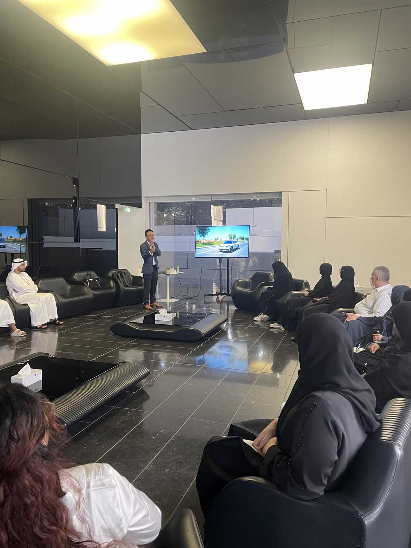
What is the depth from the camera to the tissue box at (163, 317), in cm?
675.4
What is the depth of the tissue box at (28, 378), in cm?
356.2
